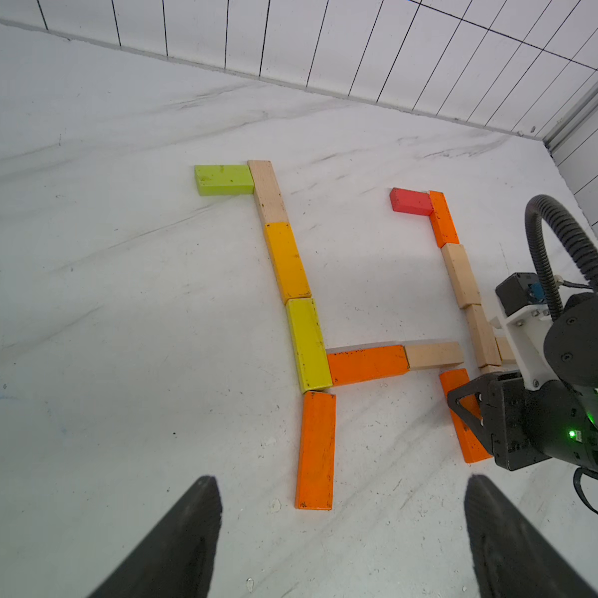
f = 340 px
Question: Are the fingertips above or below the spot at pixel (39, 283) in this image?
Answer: below

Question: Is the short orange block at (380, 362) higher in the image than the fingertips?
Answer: yes

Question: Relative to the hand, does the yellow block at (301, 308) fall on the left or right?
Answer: left

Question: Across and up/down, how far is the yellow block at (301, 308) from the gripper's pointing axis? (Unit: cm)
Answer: left by 3.5 cm, then down by 7.3 cm

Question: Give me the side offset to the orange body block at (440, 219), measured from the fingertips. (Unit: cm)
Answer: right by 15.0 cm

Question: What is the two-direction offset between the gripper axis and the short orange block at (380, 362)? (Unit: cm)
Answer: right by 4.7 cm, then down by 12.3 cm

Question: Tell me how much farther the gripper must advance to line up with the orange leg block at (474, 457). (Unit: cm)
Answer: 17.7 cm

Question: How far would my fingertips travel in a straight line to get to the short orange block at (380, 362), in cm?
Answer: 25.8 cm

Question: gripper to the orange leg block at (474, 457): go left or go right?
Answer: right

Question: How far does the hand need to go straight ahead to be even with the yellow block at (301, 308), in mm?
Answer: 240 mm

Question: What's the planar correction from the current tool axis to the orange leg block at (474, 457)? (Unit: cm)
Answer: right by 14.1 cm, then down by 20.2 cm

